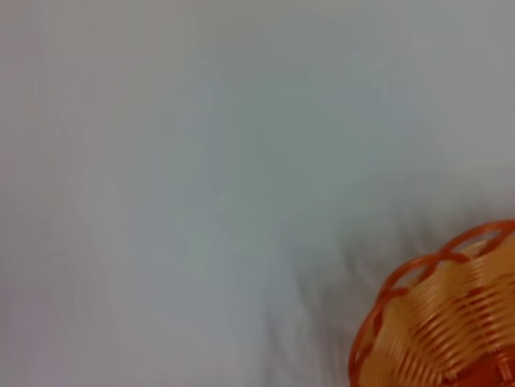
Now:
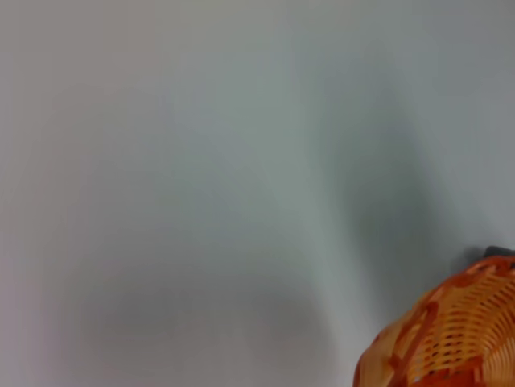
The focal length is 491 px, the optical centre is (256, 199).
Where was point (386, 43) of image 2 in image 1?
out of view
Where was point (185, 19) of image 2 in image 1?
out of view
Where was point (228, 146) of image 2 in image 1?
out of view
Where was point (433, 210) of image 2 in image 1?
out of view
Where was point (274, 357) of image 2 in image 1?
out of view
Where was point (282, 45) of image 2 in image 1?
out of view
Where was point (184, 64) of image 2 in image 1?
out of view
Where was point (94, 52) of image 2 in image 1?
out of view
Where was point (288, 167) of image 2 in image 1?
out of view
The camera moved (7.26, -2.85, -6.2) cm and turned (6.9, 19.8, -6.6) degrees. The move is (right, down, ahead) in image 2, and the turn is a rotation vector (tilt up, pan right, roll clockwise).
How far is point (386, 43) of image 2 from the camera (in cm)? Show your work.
Same point in image 1: out of view, so can't triangulate
Depth by eye ≈ 36.5 cm
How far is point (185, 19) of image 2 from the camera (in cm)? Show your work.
Same point in image 1: out of view, so can't triangulate
Depth by eye ≈ 32.9 cm
